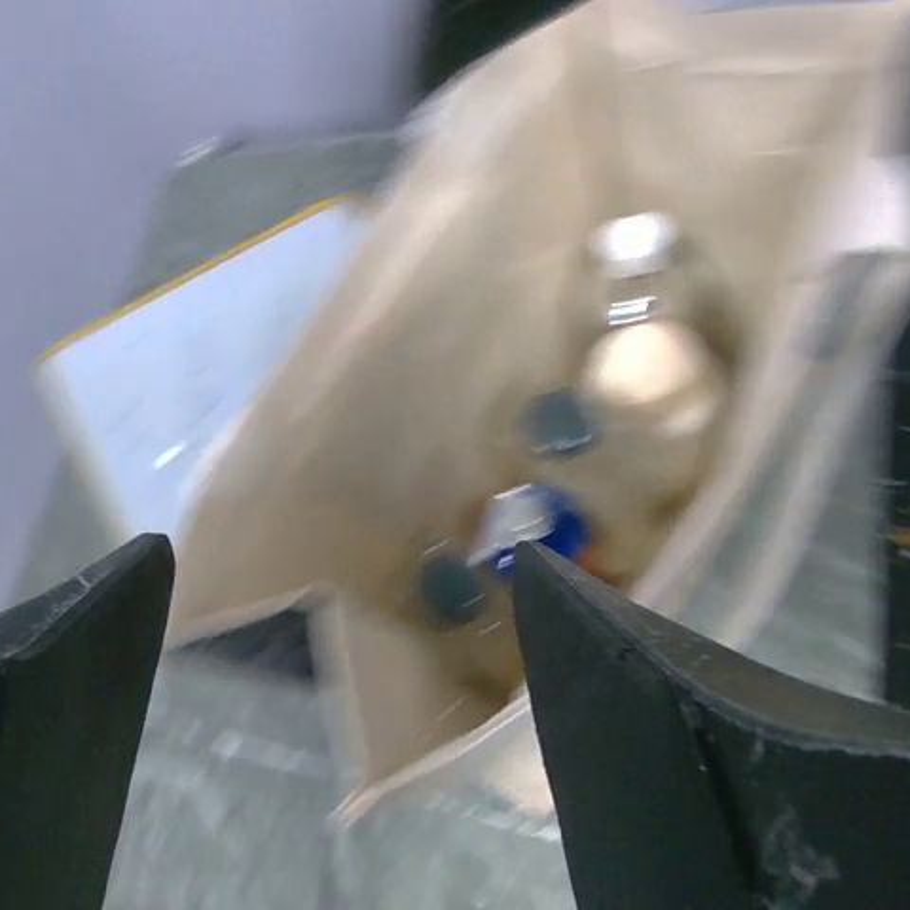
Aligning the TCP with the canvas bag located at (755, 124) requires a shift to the right.
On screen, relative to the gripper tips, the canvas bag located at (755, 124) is higher.
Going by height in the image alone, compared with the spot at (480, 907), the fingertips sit higher.
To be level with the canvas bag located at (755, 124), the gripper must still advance 24.5 cm.
